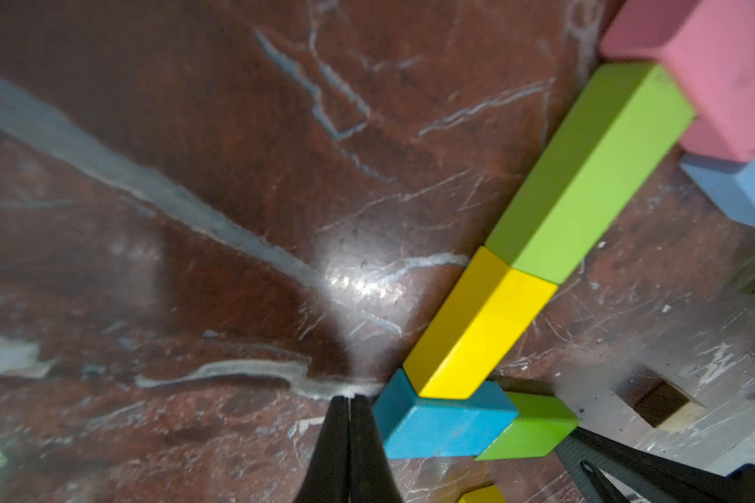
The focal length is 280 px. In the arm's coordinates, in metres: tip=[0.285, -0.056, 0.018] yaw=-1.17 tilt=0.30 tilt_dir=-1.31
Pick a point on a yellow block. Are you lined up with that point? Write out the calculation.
Yellow block: pixel (490, 308)
Going straight down, the gripper lands at: (343, 389)
Offset right in the picture ≈ 0.041 m
Offset up in the picture ≈ 0.037 m
Picture right, in the arm's axes = (cos(yaw), sin(yaw)) = (cos(-1.17), sin(-1.17)) = (0.390, -0.921)
Picture up, in the arm's axes = (-sin(yaw), cos(yaw)) = (0.921, 0.390)
Move = offset right · picture right + offset up · picture up = 0.041 · (0.390, -0.921) + 0.037 · (0.921, 0.390) = (0.050, -0.023) m
Target = tip + move = (0.285, -0.056) + (0.050, -0.023) = (0.335, -0.079) m
Distance to move = √(0.050² + (-0.023)²) = 0.055 m
Lined up (within 0.02 m)? 0.055 ≥ 0.02, so no
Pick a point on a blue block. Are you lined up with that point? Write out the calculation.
Blue block: pixel (425, 427)
Going straight down, the gripper lands at: (343, 389)
Offset right in the picture ≈ 0.026 m
Offset up in the picture ≈ -0.010 m
Picture right, in the arm's axes = (cos(yaw), sin(yaw)) = (cos(-1.17), sin(-1.17)) = (0.390, -0.921)
Picture up, in the arm's axes = (-sin(yaw), cos(yaw)) = (0.921, 0.390)
Move = offset right · picture right + offset up · picture up = 0.026 · (0.390, -0.921) + (-0.010) · (0.921, 0.390) = (0.001, -0.028) m
Target = tip + move = (0.285, -0.056) + (0.001, -0.028) = (0.286, -0.084) m
Distance to move = √(0.001² + (-0.028)²) = 0.028 m
Lined up (within 0.02 m)? 0.028 ≥ 0.02, so no
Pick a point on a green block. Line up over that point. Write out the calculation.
Green block: pixel (630, 116)
Going straight down, the gripper lands at: (343, 389)
Offset right in the picture ≈ 0.064 m
Offset up in the picture ≈ 0.085 m
Picture right, in the arm's axes = (cos(yaw), sin(yaw)) = (cos(-1.17), sin(-1.17)) = (0.390, -0.921)
Picture up, in the arm's axes = (-sin(yaw), cos(yaw)) = (0.921, 0.390)
Move = offset right · picture right + offset up · picture up = 0.064 · (0.390, -0.921) + 0.085 · (0.921, 0.390) = (0.103, -0.026) m
Target = tip + move = (0.285, -0.056) + (0.103, -0.026) = (0.388, -0.082) m
Distance to move = √(0.103² + (-0.026)²) = 0.106 m
Lined up to begin with (within 0.02 m)? 0.106 ≥ 0.02, so no
